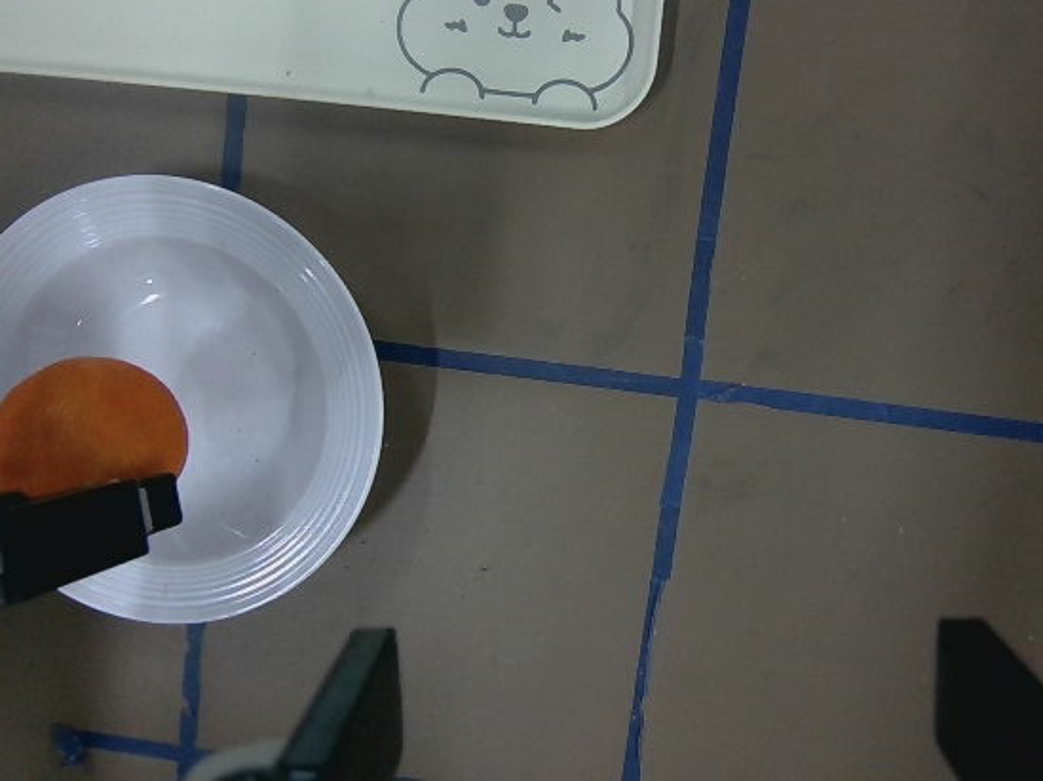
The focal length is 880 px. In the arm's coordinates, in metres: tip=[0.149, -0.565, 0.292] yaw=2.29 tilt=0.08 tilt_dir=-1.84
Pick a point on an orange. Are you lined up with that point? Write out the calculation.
Orange: pixel (92, 420)
Where the gripper would land: (647, 411)
Error right in the picture ≈ -0.227 m
Error up in the picture ≈ 0.014 m
Picture right, in the arm's axes = (cos(yaw), sin(yaw)) = (cos(2.29), sin(2.29)) = (-0.659, 0.752)
Picture up, in the arm's axes = (-sin(yaw), cos(yaw)) = (-0.752, -0.659)
Move = error right × picture right + error up × picture up = -0.227 × (-0.659, 0.752) + 0.014 × (-0.752, -0.659) = (0.139, -0.180) m
Target = tip + move = (0.149, -0.565) + (0.139, -0.180) = (0.288, -0.745) m
Distance to move = √(0.139² + (-0.180)²) = 0.227 m
Lined up (within 0.02 m)? 0.227 ≥ 0.02, so no
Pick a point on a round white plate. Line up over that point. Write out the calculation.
Round white plate: pixel (168, 276)
Where the gripper would land: (647, 411)
Error right in the picture ≈ -0.237 m
Error up in the picture ≈ 0.074 m
Picture right, in the arm's axes = (cos(yaw), sin(yaw)) = (cos(2.29), sin(2.29)) = (-0.659, 0.752)
Picture up, in the arm's axes = (-sin(yaw), cos(yaw)) = (-0.752, -0.659)
Move = error right × picture right + error up × picture up = -0.237 × (-0.659, 0.752) + 0.074 × (-0.752, -0.659) = (0.101, -0.227) m
Target = tip + move = (0.149, -0.565) + (0.101, -0.227) = (0.250, -0.792) m
Distance to move = √(0.101² + (-0.227)²) = 0.248 m
Lined up to begin with (within 0.02 m)? 0.248 ≥ 0.02, so no
